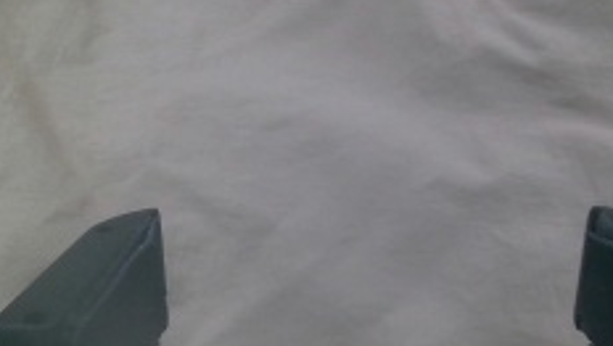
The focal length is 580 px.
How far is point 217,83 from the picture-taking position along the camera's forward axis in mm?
191

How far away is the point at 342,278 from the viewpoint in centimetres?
14.4

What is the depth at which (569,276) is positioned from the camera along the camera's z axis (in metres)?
0.14

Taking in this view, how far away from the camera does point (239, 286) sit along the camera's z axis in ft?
0.48

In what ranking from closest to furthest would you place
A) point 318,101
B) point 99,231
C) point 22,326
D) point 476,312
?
point 22,326
point 99,231
point 476,312
point 318,101

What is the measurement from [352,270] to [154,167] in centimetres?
6.7

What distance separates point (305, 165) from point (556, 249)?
0.235ft

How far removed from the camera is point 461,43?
0.634 ft

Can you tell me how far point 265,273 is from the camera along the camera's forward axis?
14.7cm

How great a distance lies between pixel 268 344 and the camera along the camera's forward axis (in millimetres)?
135

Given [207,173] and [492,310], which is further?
[207,173]

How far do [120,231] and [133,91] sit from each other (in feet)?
0.36

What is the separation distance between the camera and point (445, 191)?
0.16 m

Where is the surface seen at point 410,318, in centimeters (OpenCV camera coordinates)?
(2.5, 3.5, 13.6)

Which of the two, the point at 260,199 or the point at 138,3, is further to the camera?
the point at 138,3

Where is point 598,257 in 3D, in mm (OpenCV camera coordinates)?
(46, 13, 89)

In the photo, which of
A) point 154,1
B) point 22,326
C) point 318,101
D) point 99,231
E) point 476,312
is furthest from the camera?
point 154,1

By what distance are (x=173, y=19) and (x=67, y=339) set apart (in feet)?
0.55

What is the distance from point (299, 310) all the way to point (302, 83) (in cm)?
7.9

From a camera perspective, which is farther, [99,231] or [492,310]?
[492,310]

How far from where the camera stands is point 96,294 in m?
0.07

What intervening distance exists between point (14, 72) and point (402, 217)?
0.468ft

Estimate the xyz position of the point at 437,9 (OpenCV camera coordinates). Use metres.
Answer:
(0.045, -0.057, 0.202)
